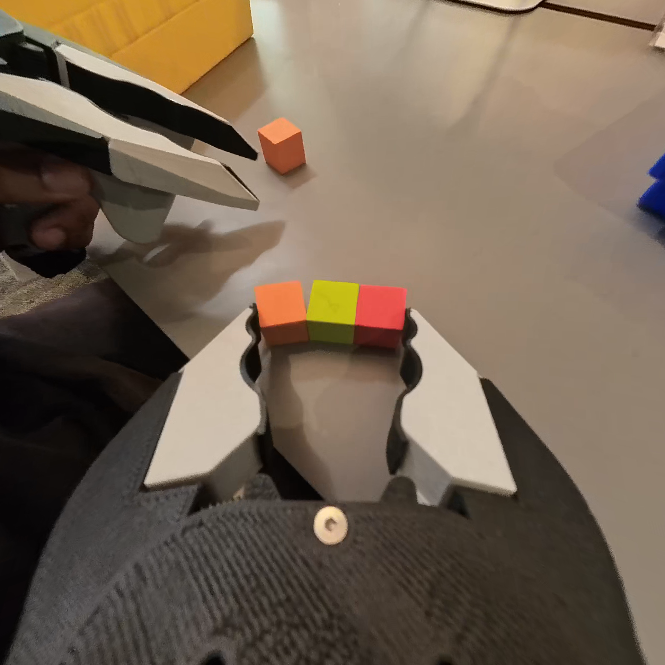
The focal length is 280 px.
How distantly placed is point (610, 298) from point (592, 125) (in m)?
0.187

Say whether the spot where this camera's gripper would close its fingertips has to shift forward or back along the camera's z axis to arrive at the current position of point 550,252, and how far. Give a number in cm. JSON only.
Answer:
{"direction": "forward", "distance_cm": 3.5}

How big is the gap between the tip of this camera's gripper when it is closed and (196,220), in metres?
0.142

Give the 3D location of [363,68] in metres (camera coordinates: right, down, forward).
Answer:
(0.034, -0.291, 0.307)

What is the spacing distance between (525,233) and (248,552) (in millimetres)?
236

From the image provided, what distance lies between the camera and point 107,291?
24.7cm

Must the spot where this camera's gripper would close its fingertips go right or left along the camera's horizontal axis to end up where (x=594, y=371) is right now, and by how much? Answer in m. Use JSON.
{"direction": "right", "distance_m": 0.142}

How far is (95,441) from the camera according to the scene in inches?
6.34

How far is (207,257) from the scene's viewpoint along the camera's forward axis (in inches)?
7.82

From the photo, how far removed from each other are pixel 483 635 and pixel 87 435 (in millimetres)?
203

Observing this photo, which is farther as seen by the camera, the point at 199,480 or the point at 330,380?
the point at 330,380

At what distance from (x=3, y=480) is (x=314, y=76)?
1.331ft

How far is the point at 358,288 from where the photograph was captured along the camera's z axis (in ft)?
0.490

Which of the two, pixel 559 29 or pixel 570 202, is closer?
pixel 570 202

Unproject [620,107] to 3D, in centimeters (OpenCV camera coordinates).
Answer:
(26.2, -20.5, 25.4)

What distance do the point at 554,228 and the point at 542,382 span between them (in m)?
0.119

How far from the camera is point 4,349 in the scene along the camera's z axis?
187 mm

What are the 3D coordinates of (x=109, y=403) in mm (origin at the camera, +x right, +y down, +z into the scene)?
(-145, 46, 181)

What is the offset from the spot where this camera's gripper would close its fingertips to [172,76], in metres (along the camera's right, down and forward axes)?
(-0.160, -0.242, 0.126)

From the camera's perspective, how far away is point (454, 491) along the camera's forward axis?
2.43 inches

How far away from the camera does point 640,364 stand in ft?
0.498

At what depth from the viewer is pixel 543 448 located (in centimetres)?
6.8

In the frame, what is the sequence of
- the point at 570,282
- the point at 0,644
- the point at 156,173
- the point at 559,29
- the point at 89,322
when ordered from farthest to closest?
the point at 559,29 > the point at 89,322 > the point at 570,282 > the point at 156,173 > the point at 0,644

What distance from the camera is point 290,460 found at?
13.9 centimetres

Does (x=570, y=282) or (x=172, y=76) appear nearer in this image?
(x=570, y=282)

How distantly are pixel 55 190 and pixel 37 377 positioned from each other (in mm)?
124

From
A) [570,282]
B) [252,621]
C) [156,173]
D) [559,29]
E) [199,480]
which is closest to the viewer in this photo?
[252,621]
